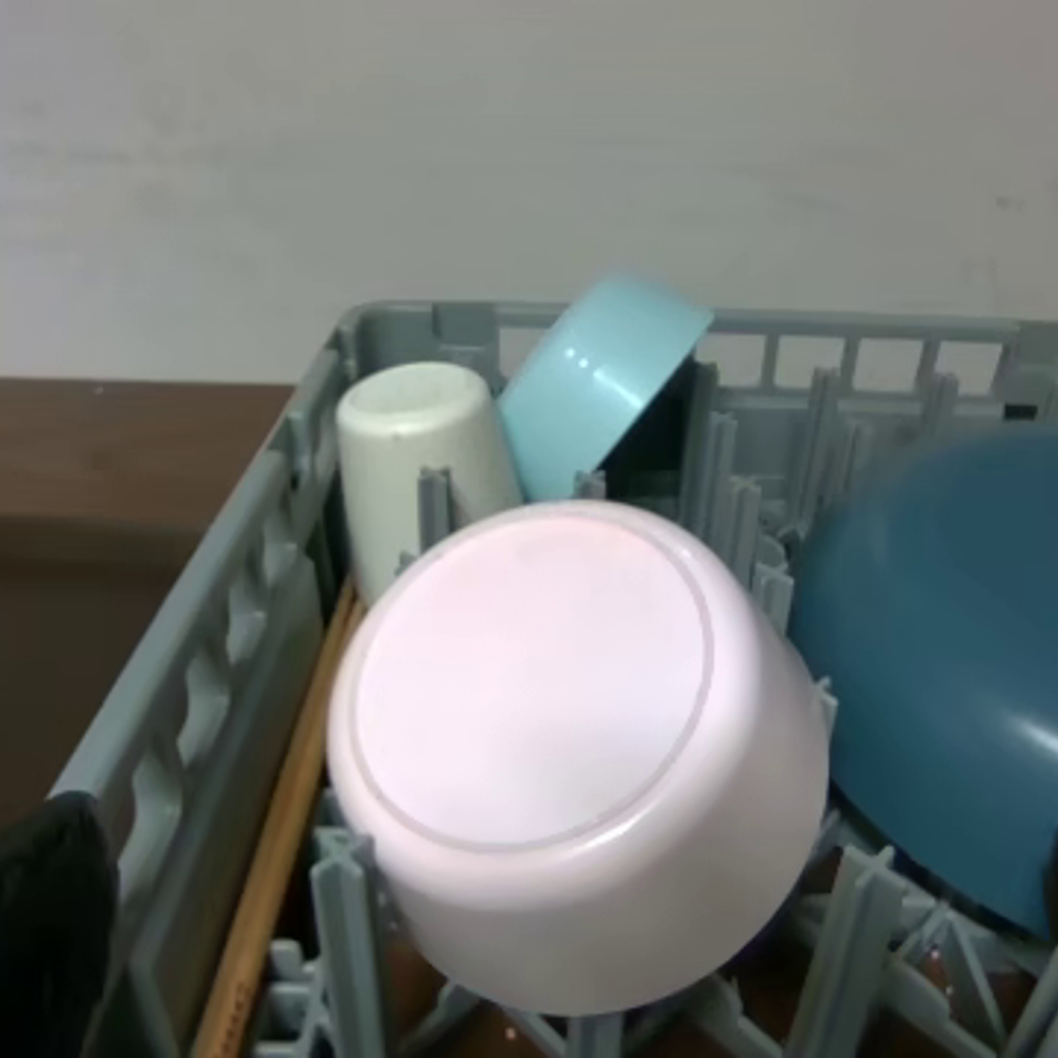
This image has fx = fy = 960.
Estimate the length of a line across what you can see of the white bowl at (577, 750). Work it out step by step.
True span ≈ 10.5 cm
Edge pixels: (459, 533), (702, 973)
Apparent span = √((702 - 459)² + (973 - 533)²) = 503 px
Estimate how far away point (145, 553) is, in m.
0.44
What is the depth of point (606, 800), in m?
0.17
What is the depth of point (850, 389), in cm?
47.5
